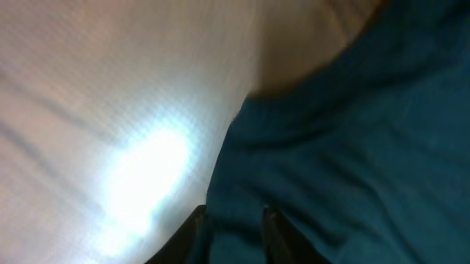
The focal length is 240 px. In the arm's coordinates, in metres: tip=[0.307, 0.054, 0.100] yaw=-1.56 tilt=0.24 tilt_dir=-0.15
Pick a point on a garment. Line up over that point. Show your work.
Garment: pixel (345, 152)
Spot straight below the gripper: (230, 143)
Gap right in the image: about 0.100 m
Gap up in the image: about -0.008 m
Image right, in the arm's axes = (cos(yaw), sin(yaw)) = (cos(-1.56), sin(-1.56)) = (0.011, -1.000)
Image up, in the arm's axes = (-sin(yaw), cos(yaw)) = (1.000, 0.011)
Move = gap right * image right + gap up * image up = 0.100 * (0.011, -1.000) + (-0.008) * (1.000, 0.011) = (-0.007, -0.100) m
Target = tip + move = (0.307, 0.054) + (-0.007, -0.100) = (0.300, -0.046) m
Distance to move = sqrt((-0.007)^2 + (-0.100)^2) = 0.100 m
Lined up already (within 0.02 m)? 0.100 >= 0.02, so no
